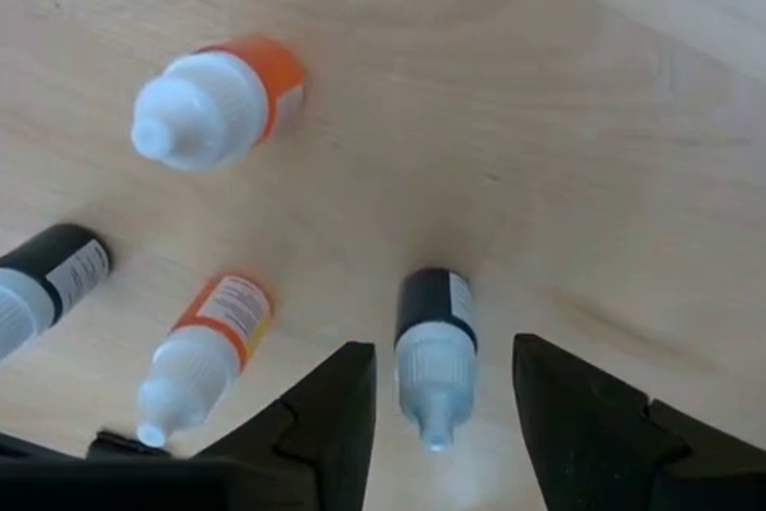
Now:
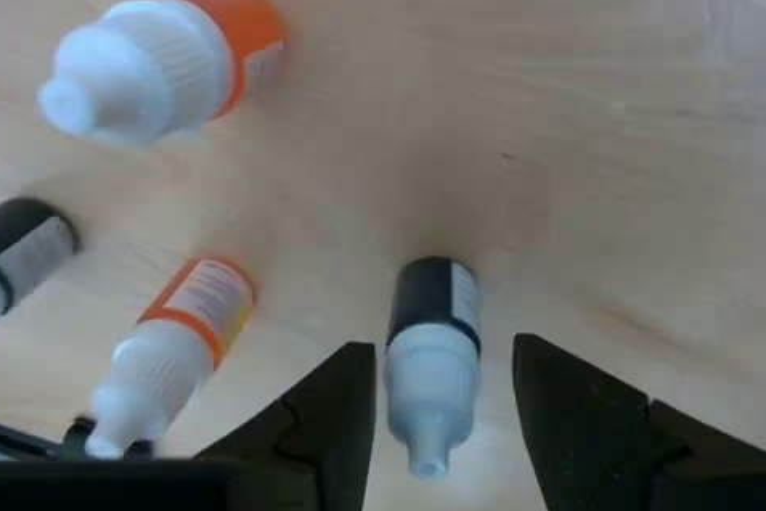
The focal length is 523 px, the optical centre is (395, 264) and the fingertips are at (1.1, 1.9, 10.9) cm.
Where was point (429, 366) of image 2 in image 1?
[434, 355]
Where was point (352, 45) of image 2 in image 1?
[361, 86]
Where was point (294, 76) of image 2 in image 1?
[313, 113]
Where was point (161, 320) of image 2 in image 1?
[195, 326]
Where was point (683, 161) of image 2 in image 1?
[644, 178]
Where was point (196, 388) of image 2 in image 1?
[226, 386]
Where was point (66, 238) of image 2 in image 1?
[103, 259]
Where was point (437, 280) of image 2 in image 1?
[437, 285]
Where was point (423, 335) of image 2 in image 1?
[426, 331]
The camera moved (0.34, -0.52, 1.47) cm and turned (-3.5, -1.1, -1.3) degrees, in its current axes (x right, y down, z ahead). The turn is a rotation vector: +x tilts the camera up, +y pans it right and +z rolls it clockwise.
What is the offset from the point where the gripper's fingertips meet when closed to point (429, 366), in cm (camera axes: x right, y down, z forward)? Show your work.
Same point in image 1: (434, 355)
Lens distortion: small
With the camera's turn undone = (434, 355) rotated by (3.5, 1.1, 1.3) degrees = (442, 323)
Disparity in y = 323 - 366 = -43 px
Pixels from centre = 323 - 264 = 59 px
Depth = (focal length * move down - pixels from centre * move ahead) / disparity = (523 * (-0.52) - 59 * 1.47) / (-43) = (-271.96 - 86.73) / (-43) = -358.69 / (-43) = 8.3 cm
Right of the camera = (x - centre x) * depth / focal length = (429 - 395) * 8.3 / 523 = 0.5 cm
Down from the camera = (y - centre y) * depth / focal length = (366 - 264) * 8.3 / 523 = 1.6 cm
From the fingertips = (right, down, depth) - fingertips = (0.5, 1.6, 8.3) - (1.1, 1.9, 10.9) = (-0.6, -0.3, -2.6) cm
Between the fingers? maybe
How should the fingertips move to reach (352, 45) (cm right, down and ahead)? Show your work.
Same point in image 1: (361, 86)
Lens distortion: small
With the camera's turn undone = (361, 86) rotated by (3.5, 1.1, 1.3) degrees = (375, 49)
Disparity in x = 375 - 352 = 23 px
Pixels from centre = 375 - 395 = -20 px
Depth = (focal length * move right - pixels from centre * move ahead) / disparity = (523 * 0.34 - (-20) * 1.47) / 23 = (177.82 - (-29.4)) / 23 = 207.22 / 23 = 9.0 cm
Right of the camera = (x - centre x) * depth / focal length = (352 - 395) * 9.0 / 523 = -0.7 cm
Down from the camera = (y - centre y) * depth / focal length = (45 - 264) * 9.0 / 523 = -3.8 cm
From the fingertips = (right, down, depth) - fingertips = (-0.7, -3.8, 9.0) - (1.1, 1.9, 10.9) = (-1.8, -5.7, -1.9) cm
Between the fingers? no
